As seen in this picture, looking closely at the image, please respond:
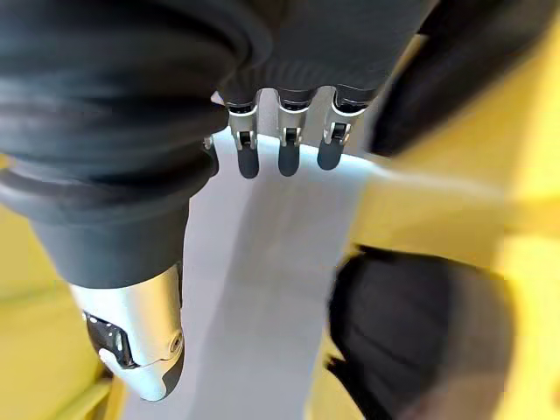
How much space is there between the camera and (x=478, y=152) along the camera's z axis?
164mm

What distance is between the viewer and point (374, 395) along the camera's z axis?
0.156 m

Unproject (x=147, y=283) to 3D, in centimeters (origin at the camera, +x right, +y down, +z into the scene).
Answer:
(-3.6, 1.8, 8.3)

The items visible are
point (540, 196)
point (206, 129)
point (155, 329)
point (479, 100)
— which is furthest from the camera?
point (479, 100)

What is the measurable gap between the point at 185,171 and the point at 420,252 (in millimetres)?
161

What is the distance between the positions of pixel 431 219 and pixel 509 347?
87 mm

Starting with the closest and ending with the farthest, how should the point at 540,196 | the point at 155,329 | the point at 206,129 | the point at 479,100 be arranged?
1. the point at 206,129
2. the point at 155,329
3. the point at 540,196
4. the point at 479,100

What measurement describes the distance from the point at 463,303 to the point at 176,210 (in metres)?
0.136

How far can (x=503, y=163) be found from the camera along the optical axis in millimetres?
148

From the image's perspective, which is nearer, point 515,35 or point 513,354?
point 513,354

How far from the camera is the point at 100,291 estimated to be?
0.080 m

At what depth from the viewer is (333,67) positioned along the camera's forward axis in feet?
0.274

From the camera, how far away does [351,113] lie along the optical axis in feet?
0.464

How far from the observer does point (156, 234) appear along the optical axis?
74 millimetres

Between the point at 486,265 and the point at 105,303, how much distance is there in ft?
0.537

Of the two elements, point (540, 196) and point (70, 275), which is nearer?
point (70, 275)

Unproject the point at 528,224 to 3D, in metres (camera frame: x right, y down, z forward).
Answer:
(0.122, 0.001, 0.128)

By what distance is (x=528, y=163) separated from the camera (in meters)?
0.137

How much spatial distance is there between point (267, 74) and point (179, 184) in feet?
0.154

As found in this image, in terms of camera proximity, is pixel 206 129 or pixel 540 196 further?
pixel 540 196

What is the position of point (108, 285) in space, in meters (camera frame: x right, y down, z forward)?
(-0.044, 0.018, 0.078)

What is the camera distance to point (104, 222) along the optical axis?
6.1cm

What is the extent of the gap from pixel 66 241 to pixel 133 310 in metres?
0.030
